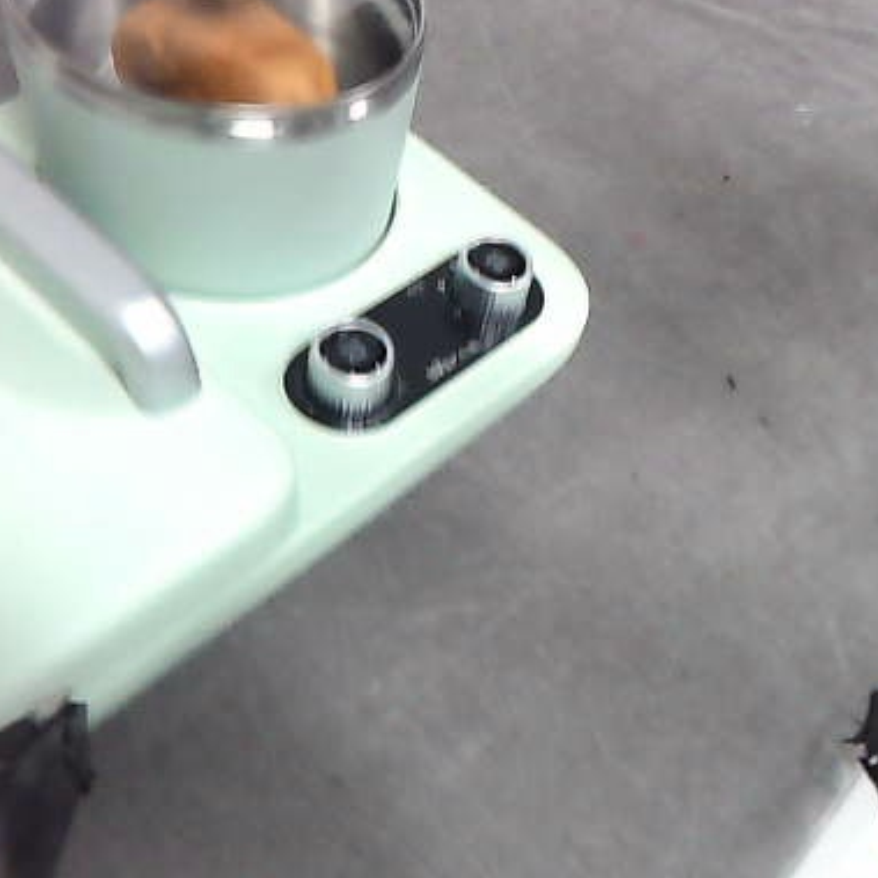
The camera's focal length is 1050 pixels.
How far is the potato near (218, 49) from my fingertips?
345 mm
